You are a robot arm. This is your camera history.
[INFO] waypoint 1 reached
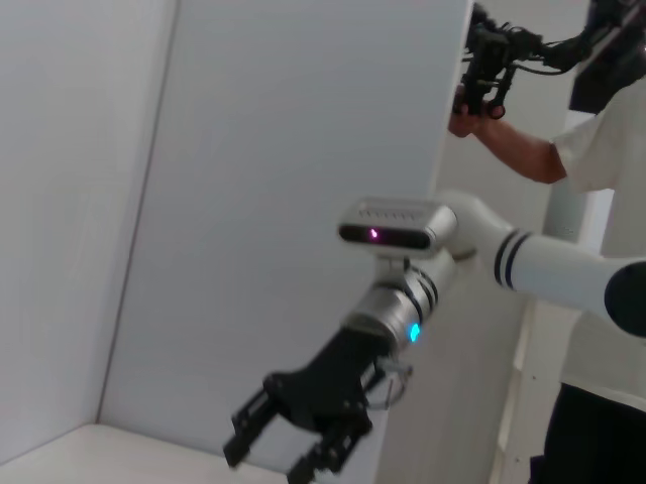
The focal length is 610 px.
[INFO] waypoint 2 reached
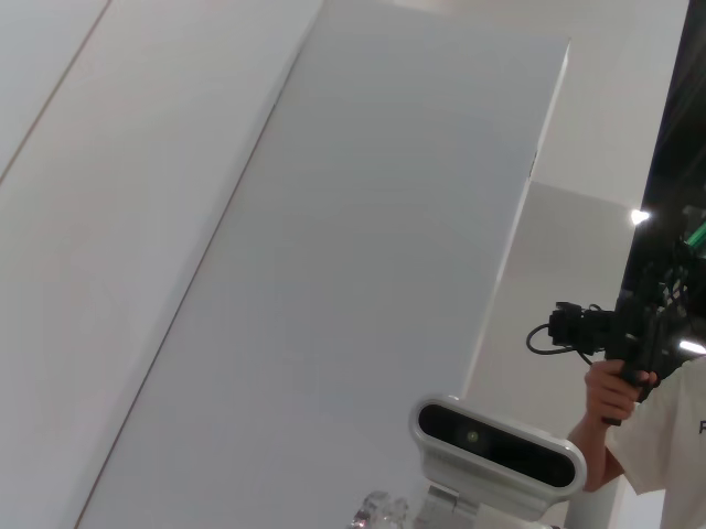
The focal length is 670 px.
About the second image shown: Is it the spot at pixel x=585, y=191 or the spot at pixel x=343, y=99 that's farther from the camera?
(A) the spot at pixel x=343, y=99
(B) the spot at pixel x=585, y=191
B
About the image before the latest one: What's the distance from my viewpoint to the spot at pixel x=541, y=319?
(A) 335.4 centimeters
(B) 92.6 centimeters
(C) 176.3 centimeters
C
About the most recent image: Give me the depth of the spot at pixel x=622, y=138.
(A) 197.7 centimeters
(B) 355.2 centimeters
A
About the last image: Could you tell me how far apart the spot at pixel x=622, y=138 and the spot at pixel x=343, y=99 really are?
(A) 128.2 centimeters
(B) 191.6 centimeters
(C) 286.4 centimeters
A
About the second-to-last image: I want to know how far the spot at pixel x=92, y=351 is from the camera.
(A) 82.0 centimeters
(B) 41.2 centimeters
A
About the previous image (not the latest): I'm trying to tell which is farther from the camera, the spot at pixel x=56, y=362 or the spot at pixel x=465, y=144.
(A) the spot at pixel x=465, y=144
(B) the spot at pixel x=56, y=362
A
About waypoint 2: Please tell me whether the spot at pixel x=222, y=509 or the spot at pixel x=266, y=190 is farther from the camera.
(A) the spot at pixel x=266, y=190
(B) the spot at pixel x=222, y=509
A
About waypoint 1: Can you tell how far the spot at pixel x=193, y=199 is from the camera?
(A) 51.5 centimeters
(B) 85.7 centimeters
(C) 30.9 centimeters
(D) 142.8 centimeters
B
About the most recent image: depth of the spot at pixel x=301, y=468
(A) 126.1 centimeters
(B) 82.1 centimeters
B
